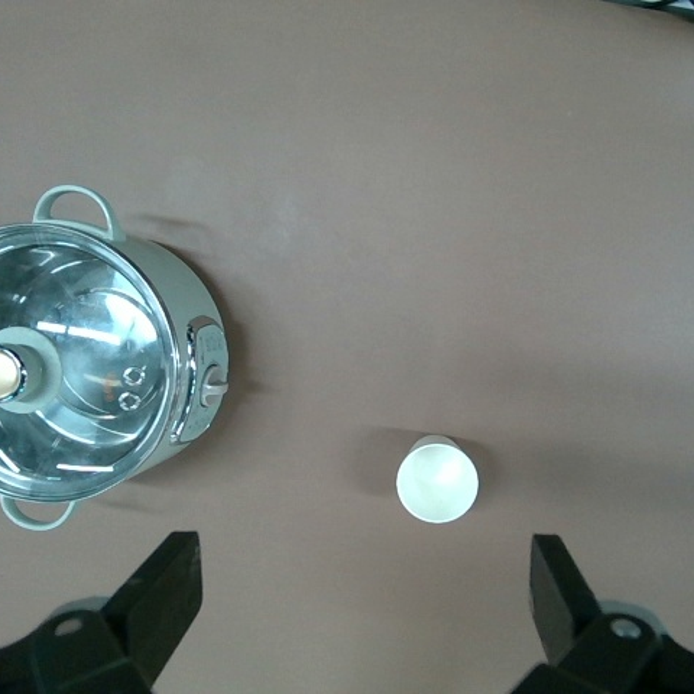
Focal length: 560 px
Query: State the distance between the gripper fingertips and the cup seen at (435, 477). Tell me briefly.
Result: Measured from the fingertips, the cup seen at (435, 477) is 37.3cm away.
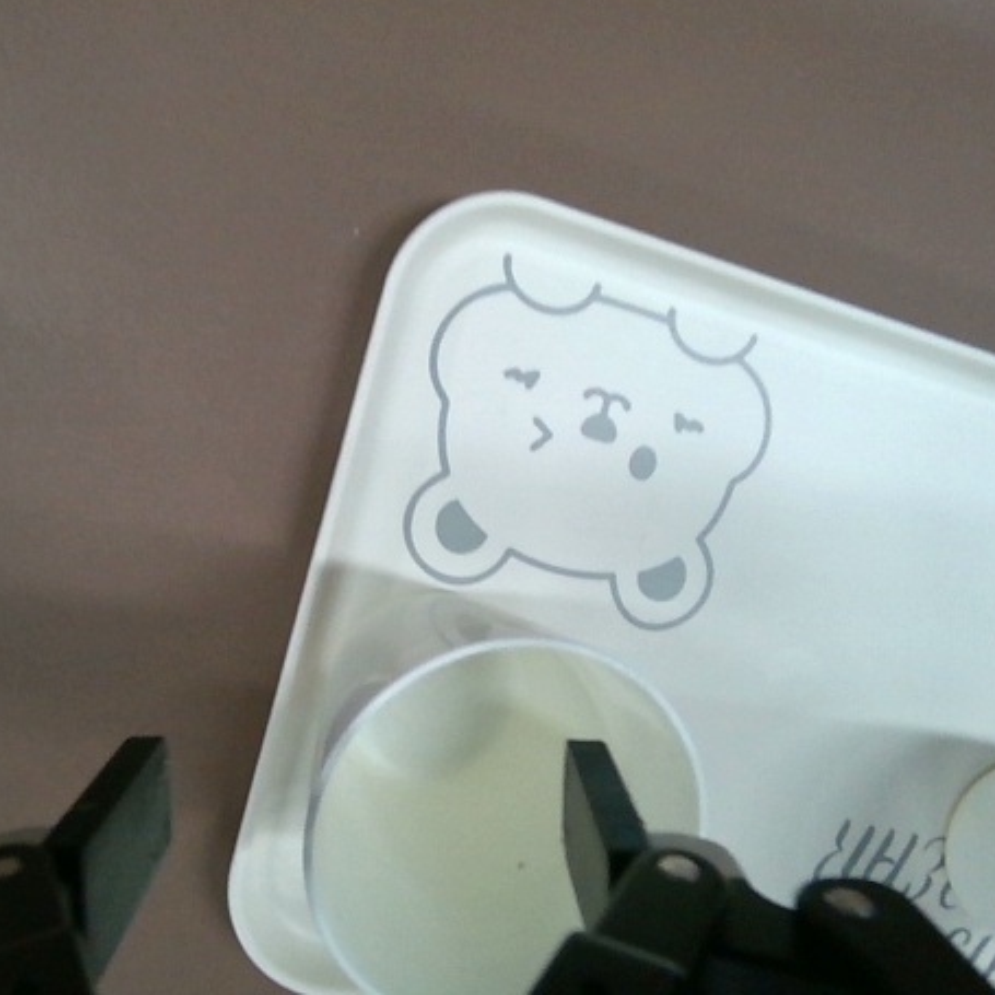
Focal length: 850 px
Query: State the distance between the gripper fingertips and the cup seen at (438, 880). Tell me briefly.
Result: Measured from the fingertips, the cup seen at (438, 880) is 4.8cm away.
